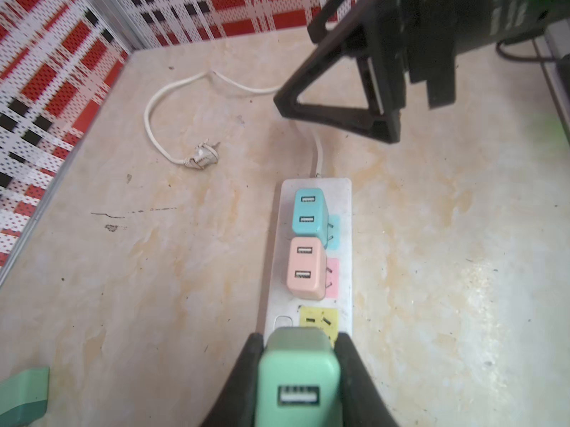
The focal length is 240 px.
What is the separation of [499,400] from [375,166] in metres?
0.225

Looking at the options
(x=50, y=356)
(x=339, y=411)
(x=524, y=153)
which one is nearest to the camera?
(x=339, y=411)

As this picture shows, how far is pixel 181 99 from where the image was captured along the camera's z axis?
432 millimetres

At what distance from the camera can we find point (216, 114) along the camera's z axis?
0.394 meters

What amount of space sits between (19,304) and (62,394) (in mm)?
147

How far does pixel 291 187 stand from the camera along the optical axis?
26.7 cm

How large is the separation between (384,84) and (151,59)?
1.848 ft

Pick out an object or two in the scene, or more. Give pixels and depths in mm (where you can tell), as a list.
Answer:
- free yellow socket [318,320]
- pink charger [305,268]: 184 mm
- mint-green plug [299,373]: 71 mm
- teal charger [309,212]: 200 mm
- white power strip [345,221]: 237 mm

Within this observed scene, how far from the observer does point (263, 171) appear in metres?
0.325

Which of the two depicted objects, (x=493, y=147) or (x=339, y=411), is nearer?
(x=339, y=411)

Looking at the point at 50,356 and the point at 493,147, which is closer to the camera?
the point at 493,147

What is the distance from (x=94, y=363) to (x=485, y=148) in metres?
0.493

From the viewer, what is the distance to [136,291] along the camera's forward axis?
30.4 cm

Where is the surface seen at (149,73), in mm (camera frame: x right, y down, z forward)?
(-266, -259, 491)

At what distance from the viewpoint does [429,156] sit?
10.70 inches

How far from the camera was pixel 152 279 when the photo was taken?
0.305 metres

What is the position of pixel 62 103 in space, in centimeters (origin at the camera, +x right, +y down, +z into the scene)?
(-41.4, -19.2, 47.4)

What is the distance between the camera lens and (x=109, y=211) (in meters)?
0.369
